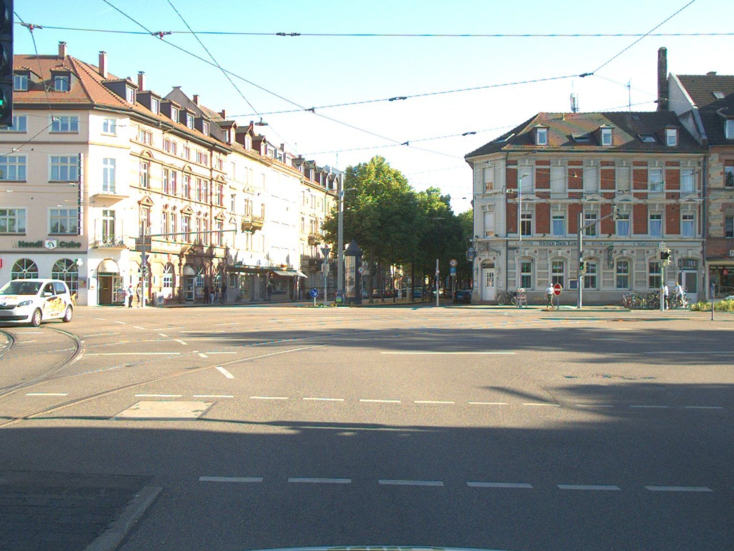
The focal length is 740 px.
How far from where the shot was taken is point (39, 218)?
181 feet

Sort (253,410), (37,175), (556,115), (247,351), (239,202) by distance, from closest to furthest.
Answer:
1. (253,410)
2. (247,351)
3. (37,175)
4. (556,115)
5. (239,202)

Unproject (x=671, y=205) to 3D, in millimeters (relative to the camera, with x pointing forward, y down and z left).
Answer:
(57490, -5116, -23404)

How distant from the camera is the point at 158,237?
61532mm

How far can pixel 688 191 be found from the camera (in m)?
57.6

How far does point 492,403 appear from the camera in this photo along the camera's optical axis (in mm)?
9397

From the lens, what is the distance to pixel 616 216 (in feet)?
152

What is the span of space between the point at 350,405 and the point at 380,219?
59.7 meters

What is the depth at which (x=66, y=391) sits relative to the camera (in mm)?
9643

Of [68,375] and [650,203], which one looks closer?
[68,375]

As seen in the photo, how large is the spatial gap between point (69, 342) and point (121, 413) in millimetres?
10239

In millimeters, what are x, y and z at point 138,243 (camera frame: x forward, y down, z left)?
(56626, -2333, 17580)

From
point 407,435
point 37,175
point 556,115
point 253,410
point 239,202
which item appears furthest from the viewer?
point 239,202

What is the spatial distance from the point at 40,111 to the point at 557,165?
3945cm

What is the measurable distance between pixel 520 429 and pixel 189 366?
6615 mm

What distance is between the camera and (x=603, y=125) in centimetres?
5764

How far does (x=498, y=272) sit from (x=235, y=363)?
151 feet

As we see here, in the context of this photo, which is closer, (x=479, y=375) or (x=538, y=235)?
(x=479, y=375)

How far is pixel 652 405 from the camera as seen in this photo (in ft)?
31.2

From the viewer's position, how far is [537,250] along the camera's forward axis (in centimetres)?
5688

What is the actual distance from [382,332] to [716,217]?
45.5m

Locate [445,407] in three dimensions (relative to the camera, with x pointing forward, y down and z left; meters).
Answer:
(9.01, 1.52, -0.95)

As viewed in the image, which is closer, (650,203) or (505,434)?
(505,434)
